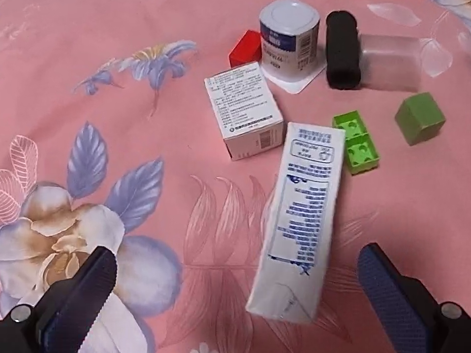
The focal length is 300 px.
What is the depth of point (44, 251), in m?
0.216
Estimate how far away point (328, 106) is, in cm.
24.7
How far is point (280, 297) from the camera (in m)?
0.143
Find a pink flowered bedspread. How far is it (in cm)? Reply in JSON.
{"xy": [53, 128], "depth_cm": 26.6}
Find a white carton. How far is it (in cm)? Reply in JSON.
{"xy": [248, 114], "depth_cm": 20.3}
